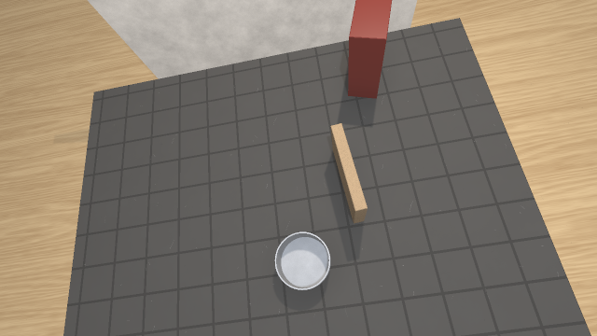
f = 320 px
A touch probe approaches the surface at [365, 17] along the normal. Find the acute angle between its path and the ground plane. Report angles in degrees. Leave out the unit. 90
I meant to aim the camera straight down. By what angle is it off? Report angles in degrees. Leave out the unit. 22
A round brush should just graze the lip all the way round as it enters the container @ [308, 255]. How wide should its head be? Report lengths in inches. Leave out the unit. 3.0
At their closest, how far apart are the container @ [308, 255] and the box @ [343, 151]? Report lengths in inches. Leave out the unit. 2.2
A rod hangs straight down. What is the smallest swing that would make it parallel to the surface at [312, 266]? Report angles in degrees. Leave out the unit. 90
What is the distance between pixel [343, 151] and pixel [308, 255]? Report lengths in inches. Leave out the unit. 6.6
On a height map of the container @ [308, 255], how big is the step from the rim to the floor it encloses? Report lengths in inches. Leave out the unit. 1.3
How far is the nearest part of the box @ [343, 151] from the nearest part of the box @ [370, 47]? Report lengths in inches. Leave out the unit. 4.0
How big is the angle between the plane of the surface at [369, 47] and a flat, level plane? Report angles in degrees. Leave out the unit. 90
